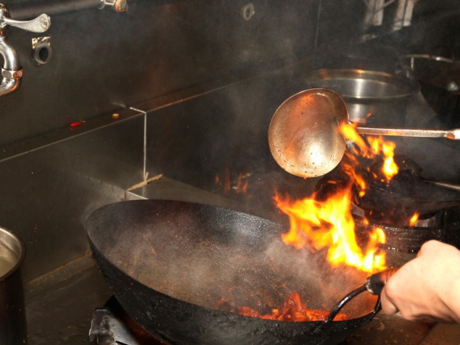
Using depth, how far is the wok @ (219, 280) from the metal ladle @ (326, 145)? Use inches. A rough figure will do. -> Roughly 11 inches.
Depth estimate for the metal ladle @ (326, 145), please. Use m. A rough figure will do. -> Somewhere near 1.51 meters.
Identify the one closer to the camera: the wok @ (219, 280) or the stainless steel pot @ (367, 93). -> The wok, it seems.
